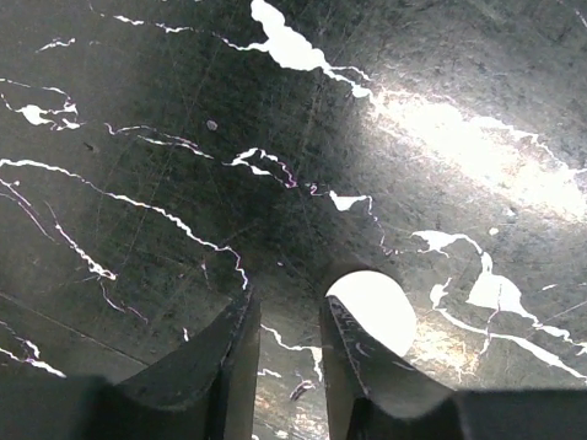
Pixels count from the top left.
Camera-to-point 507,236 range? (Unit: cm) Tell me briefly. Depth: 16.0 centimeters.
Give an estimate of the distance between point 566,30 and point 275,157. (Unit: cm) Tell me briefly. Around 9.5 centimeters, point to point.
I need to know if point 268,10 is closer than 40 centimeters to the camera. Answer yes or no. yes
